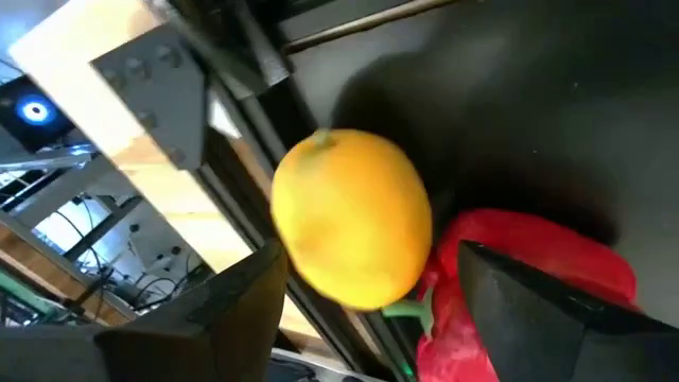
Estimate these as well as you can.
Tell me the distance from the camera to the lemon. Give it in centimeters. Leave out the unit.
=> 10.7
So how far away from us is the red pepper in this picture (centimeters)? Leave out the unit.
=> 11.7
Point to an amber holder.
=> not visible
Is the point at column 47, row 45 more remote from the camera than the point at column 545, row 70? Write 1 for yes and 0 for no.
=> 1
